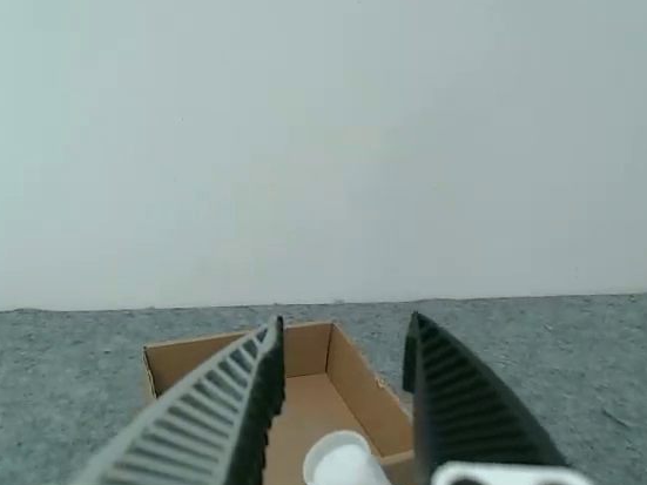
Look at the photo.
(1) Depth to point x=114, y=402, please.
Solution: Around 48.3 cm.
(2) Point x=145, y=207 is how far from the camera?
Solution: Around 59.9 cm.
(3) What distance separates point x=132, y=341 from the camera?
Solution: Around 56.6 cm.
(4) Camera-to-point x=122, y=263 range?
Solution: Around 62.4 cm.
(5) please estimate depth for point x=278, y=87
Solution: Around 55.8 cm.
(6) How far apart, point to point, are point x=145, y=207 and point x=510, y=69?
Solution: Around 43.4 cm.
